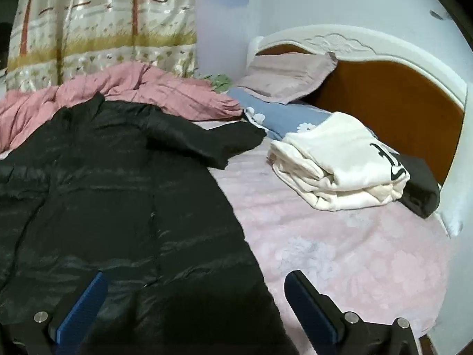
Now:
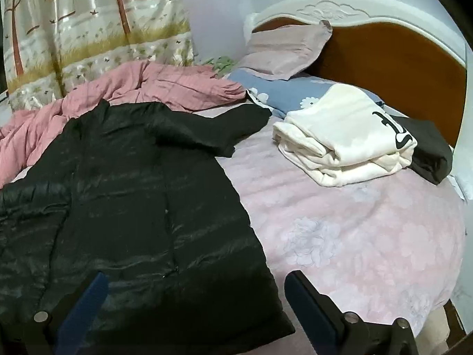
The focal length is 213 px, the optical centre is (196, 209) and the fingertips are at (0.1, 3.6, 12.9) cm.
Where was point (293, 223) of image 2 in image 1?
[288, 242]
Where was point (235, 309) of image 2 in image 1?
[230, 330]
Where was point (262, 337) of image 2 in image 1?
out of view
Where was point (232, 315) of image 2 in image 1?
[227, 337]
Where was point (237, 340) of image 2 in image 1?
out of view
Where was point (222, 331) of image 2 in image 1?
out of view
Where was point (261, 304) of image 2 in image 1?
[258, 327]
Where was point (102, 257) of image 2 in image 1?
[76, 254]
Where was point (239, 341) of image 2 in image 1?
out of view
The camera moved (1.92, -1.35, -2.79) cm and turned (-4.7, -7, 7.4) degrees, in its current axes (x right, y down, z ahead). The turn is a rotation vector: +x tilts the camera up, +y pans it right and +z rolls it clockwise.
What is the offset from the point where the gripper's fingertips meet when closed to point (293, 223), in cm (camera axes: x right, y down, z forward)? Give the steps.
Same point in image 1: (288, 242)
Lens distortion: small
Without the rotation = (288, 242) rotated by (4.7, 7, -7.4) degrees = (323, 211)
Disparity in x = 323 - 293 = 30 px
Pixels from centre = 323 - 196 = 127 px
Depth = (focal length × move right - pixels from centre × move ahead) / disparity = (213 × 1.92 - 127 × (-2.79)) / 30 = (408.96 - (-354.33)) / 30 = 763.29 / 30 = 25.4 cm
Right of the camera ≈ 12.6 cm
Down from the camera ≈ 1.8 cm
Offset = (right, down, depth) - fingertips = (12.6, 1.8, 25.4) - (0.1, 3.6, 12.9) = (12.5, -1.8, 12.5) cm
Between the fingers? no
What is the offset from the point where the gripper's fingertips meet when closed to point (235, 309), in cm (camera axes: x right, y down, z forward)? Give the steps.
Same point in image 1: (230, 330)
Lens distortion: large, but it mostly cancels out here
Without the rotation = (230, 330) rotated by (4.7, 7, -7.4) degrees = (270, 304)
Disparity in x = 270 - 235 = 35 px
Pixels from centre = 270 - 196 = 74 px
Depth = (focal length × move right - pixels from centre × move ahead) / disparity = (213 × 1.92 - 74 × (-2.79)) / 35 = (408.96 - (-206.46)) / 35 = 615.42 / 35 = 17.6 cm
Right of the camera ≈ 3.6 cm
Down from the camera ≈ 9.0 cm
Offset = (right, down, depth) - fingertips = (3.6, 9.0, 17.6) - (0.1, 3.6, 12.9) = (3.5, 5.4, 4.7) cm
Between the fingers? no
